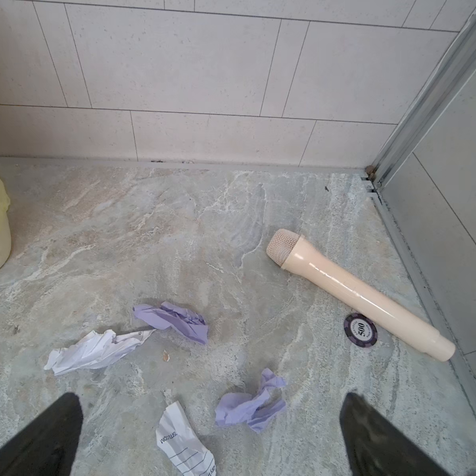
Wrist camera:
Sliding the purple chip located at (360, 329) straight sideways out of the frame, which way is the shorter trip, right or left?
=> Right.
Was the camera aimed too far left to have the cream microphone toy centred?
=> Yes.
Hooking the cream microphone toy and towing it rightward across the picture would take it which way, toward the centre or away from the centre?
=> Away from the centre.
